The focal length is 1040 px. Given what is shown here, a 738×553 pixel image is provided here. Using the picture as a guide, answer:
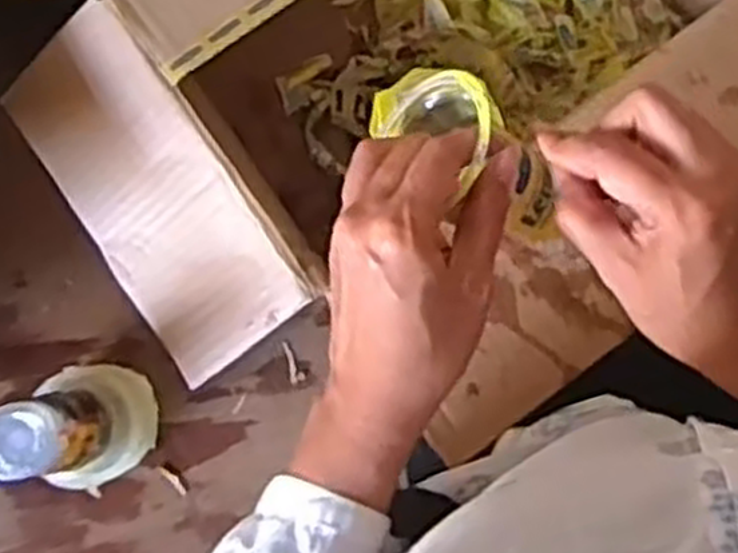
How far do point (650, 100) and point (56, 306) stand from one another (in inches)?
18.89

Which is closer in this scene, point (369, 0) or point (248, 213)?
point (248, 213)

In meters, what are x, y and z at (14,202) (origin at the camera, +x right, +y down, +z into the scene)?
(-0.248, -0.053, 0.734)

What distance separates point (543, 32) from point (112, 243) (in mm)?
328

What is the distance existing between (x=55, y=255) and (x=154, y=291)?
0.392ft

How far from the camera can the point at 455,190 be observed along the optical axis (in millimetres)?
432

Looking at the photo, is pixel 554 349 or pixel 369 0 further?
pixel 369 0

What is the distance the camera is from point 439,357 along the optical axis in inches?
16.89

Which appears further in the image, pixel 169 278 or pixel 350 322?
pixel 169 278

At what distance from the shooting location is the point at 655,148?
0.411m

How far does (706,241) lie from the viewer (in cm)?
39.2

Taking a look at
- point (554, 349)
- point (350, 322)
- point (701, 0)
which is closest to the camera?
point (350, 322)

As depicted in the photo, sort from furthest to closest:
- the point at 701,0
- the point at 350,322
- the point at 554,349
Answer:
the point at 701,0
the point at 554,349
the point at 350,322

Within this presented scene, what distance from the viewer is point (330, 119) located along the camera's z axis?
72.9 centimetres

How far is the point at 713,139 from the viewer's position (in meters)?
0.409

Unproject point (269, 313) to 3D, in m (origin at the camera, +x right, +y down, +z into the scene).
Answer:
(-0.059, 0.021, 0.630)

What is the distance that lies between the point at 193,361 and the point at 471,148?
0.960 feet

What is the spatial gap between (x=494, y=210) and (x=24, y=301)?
16.44 inches

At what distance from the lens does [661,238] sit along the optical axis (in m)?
0.400

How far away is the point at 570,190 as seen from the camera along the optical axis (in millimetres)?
432

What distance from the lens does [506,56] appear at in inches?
28.21

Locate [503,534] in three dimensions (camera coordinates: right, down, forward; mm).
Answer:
(39, 74, 311)

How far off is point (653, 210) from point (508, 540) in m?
0.153
